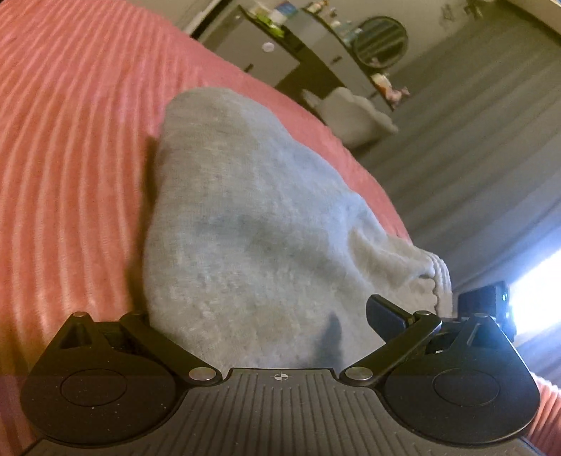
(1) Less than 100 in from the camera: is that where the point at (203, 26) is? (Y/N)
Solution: Y
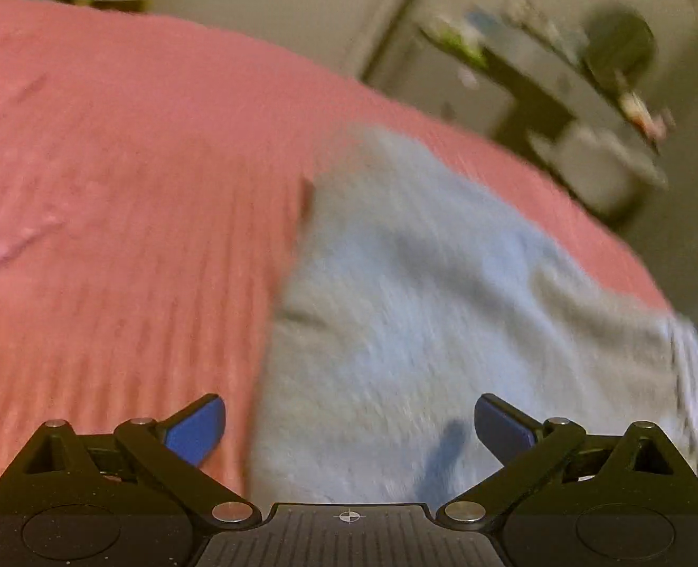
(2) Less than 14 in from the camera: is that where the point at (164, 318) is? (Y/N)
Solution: Y
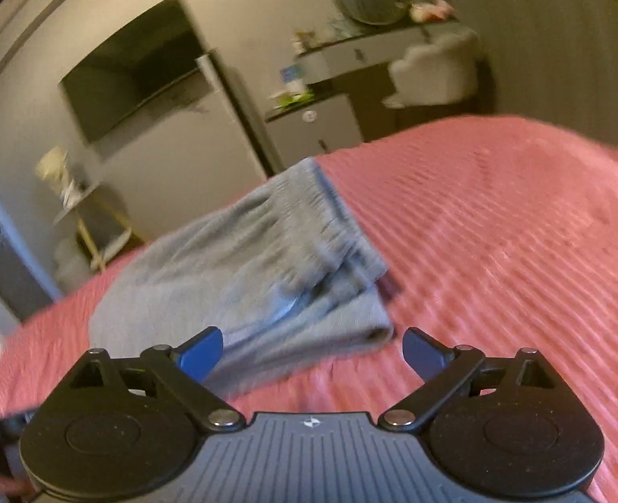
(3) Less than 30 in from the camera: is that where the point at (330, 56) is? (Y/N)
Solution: N
